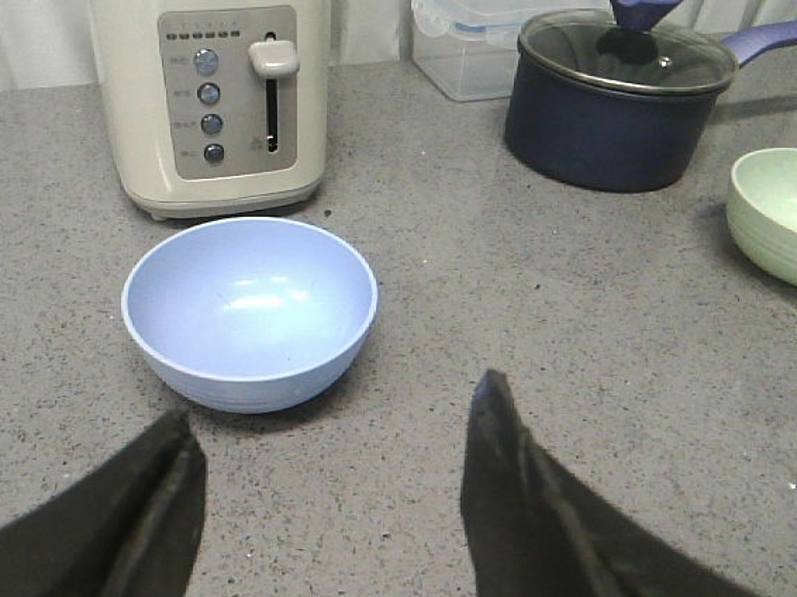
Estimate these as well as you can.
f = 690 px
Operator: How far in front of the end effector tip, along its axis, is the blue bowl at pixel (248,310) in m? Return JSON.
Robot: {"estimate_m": 0.296}
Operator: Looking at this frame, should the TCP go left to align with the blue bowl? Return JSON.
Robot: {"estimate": true}
